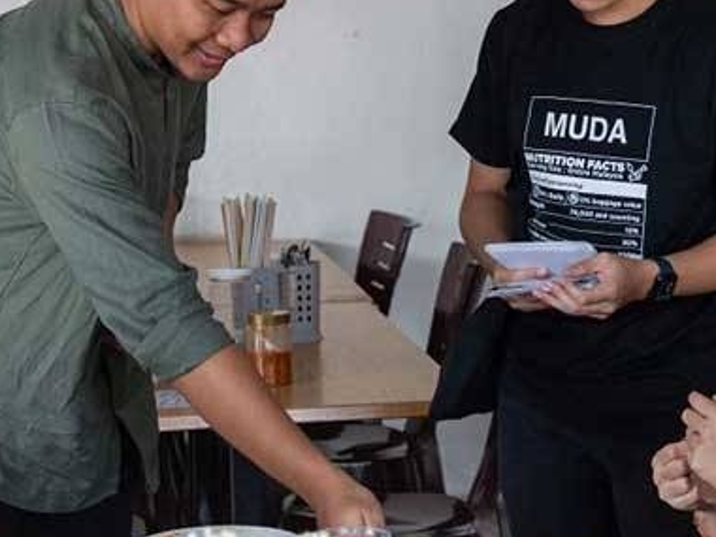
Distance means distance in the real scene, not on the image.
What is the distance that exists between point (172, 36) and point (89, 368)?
0.43 meters

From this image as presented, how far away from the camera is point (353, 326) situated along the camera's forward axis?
431cm

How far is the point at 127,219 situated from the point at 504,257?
692mm

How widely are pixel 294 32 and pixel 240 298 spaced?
167cm

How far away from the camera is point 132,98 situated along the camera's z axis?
2615mm

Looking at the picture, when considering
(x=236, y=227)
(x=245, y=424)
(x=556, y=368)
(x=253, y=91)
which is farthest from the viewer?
(x=253, y=91)

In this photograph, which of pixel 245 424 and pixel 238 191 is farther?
pixel 238 191

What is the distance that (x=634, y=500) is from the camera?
9.35ft

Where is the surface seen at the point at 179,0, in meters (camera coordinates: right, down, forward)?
(-0.22, -0.33, 2.52)

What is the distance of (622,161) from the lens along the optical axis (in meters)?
2.98

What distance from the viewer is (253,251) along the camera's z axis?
13.9ft

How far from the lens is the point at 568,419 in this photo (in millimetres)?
2934

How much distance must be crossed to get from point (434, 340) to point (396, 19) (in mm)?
1223

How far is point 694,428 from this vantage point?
2.24 m

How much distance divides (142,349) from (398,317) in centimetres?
333

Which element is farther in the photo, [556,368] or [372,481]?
[372,481]

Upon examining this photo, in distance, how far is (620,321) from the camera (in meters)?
2.95

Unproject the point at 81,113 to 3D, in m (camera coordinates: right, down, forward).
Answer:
(-0.32, -0.18, 2.42)

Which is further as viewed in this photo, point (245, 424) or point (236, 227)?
point (236, 227)

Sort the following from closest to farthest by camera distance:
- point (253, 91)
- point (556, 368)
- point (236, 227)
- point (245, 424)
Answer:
point (245, 424), point (556, 368), point (236, 227), point (253, 91)

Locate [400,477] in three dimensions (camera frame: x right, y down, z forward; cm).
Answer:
(10, 47, 465)

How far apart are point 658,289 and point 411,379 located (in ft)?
3.15

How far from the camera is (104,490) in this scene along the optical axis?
8.97ft
